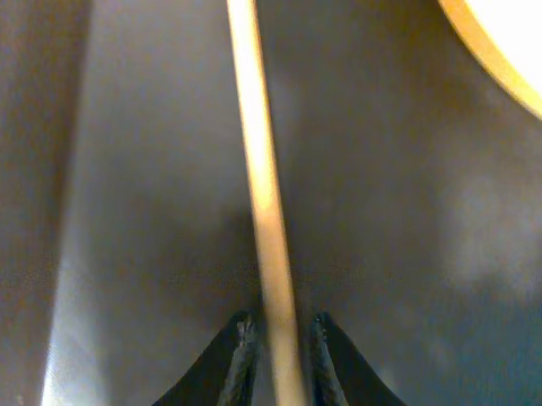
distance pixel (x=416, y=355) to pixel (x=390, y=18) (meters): 0.09
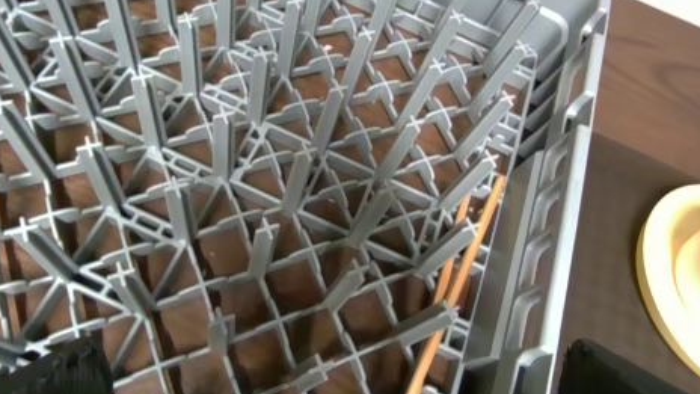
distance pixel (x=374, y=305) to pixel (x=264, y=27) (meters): 0.25
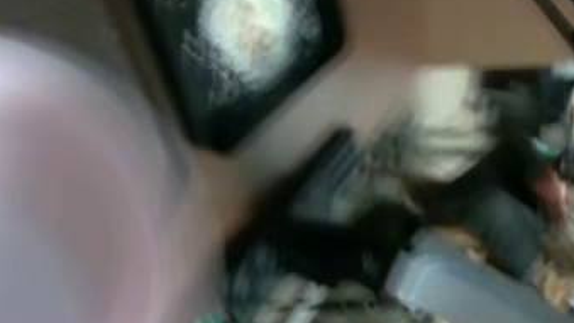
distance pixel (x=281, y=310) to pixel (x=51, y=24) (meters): 0.36
